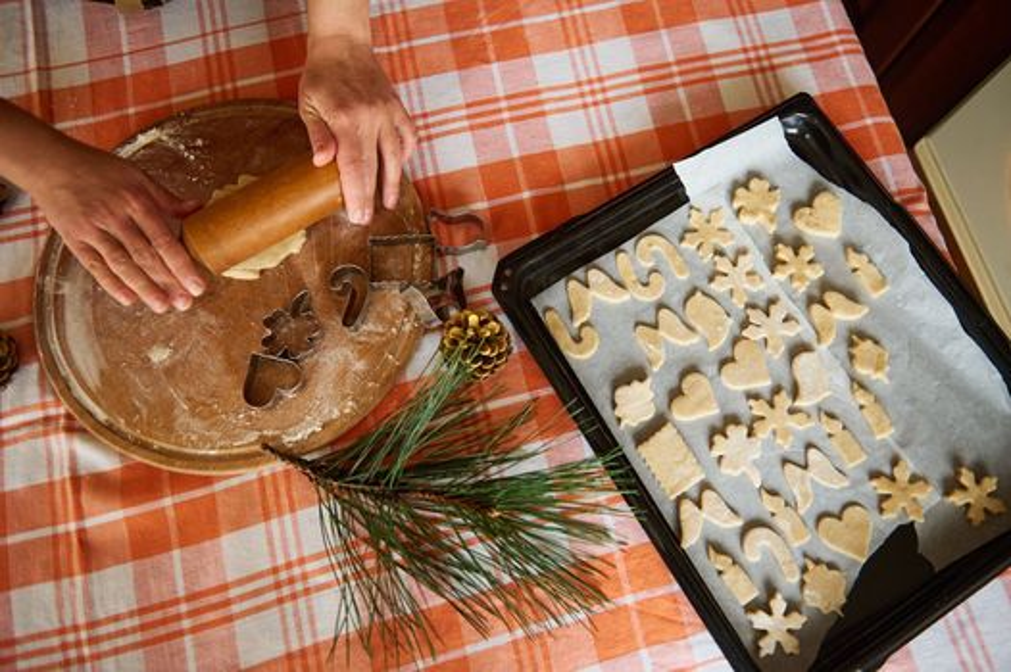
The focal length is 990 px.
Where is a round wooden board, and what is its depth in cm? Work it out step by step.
Location: (223, 325)
Endpoints: (93, 432), (408, 183)
Size in the image = sqrt((408 - 93)^2 + (432 - 183)^2) = 402 px
Physical size: about 41.6 cm
Distance from the camera = focal length * physical size / size in the image = 990 * 41.6 / 402 = 102.4 cm
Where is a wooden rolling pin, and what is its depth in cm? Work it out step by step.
Location: (262, 214)
Endpoints: (191, 250), (339, 175)
Size in the image = sqrt((339 - 191)^2 + (250 - 175)^2) = 166 px
Physical size: about 16.4 cm
Distance from the camera = focal length * physical size / size in the image = 990 * 16.4 / 166 = 97.8 cm
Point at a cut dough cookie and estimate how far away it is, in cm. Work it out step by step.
Location: (671, 461)
Endpoints: (654, 434), (687, 488)
Size in the image = sqrt((687 - 654)^2 + (488 - 434)^2) = 63 px
Physical size: about 6.3 cm
Distance from the camera = focal length * physical size / size in the image = 990 * 6.3 / 63 = 99.0 cm
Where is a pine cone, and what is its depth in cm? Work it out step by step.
Location: (477, 342)
Endpoints: (446, 321), (504, 361)
Size in the image = sqrt((504 - 446)^2 + (361 - 321)^2) = 70 px
Physical size: about 6.7 cm
Distance from the camera = focal length * physical size / size in the image = 990 * 6.7 / 70 = 94.8 cm
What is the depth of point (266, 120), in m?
1.088
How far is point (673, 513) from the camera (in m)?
0.975
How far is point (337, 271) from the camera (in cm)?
102.1
